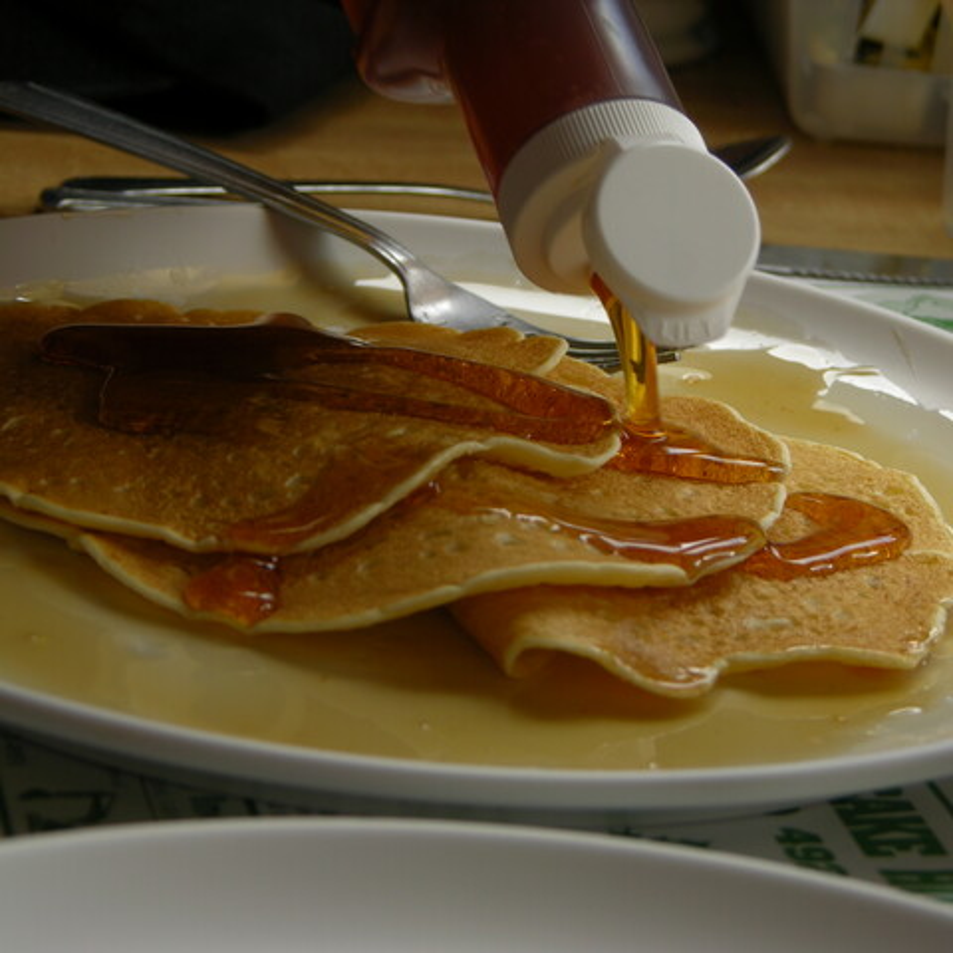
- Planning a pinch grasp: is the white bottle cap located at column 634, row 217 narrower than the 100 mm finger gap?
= Yes
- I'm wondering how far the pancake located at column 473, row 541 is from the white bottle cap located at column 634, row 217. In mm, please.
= 60
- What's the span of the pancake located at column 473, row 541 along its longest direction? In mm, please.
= 127
